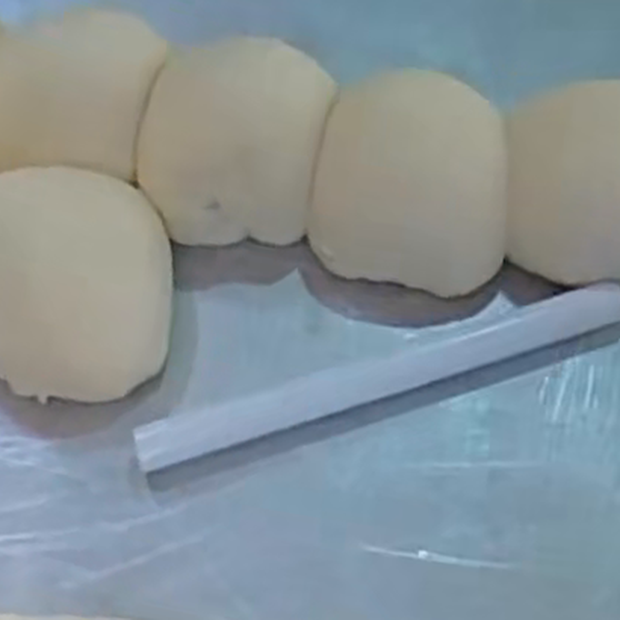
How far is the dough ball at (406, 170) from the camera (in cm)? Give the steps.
Edge pixels: (409, 69), (411, 288)
Physical size ≈ 11.7 cm
Size in the image = √((411 - 409)² + (288 - 69)²) = 219 px
Focal length ≈ 1030 px
Depth = focal length × physical size / size in the image = 1030 × 11.7 / 219 = 55.0 cm
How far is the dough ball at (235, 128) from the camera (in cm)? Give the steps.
Edge pixels: (232, 37), (232, 243)
Physical size ≈ 11.2 cm
Size in the image = 243 - 37 = 206 px
Depth = focal length × physical size / size in the image = 1030 × 11.2 / 206 = 56.0 cm
